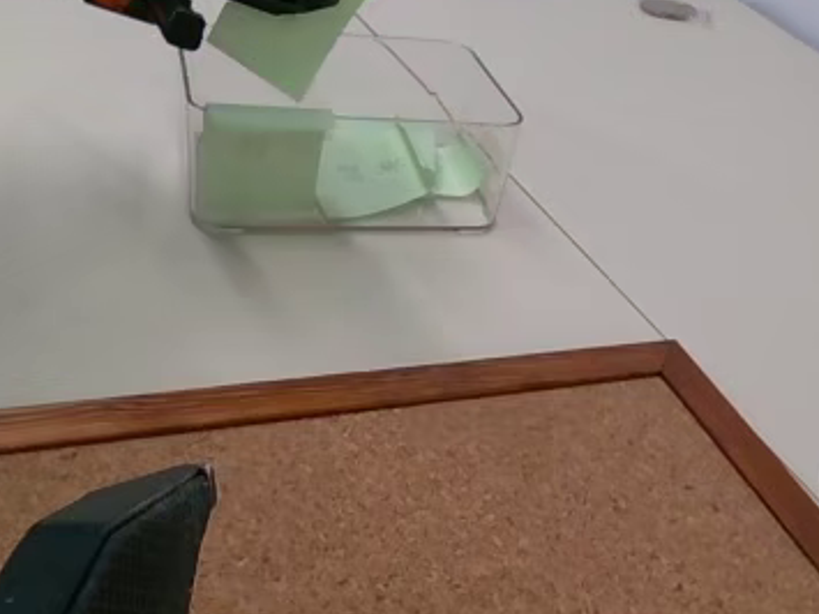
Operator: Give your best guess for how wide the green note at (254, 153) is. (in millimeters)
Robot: 50 millimeters
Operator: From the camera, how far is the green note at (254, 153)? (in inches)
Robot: 14.7 inches
